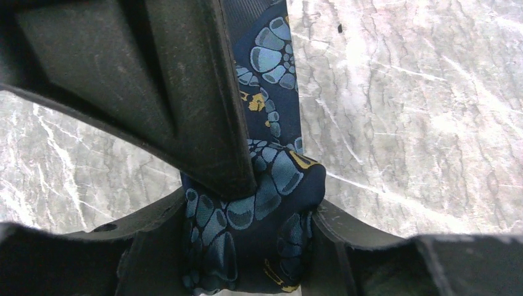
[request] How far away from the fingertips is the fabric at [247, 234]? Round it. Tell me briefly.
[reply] The separation between the fingertips and the fabric measures 5cm.
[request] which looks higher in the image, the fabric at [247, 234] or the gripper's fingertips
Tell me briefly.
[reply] In the image, the gripper's fingertips appear higher than the fabric at [247, 234].
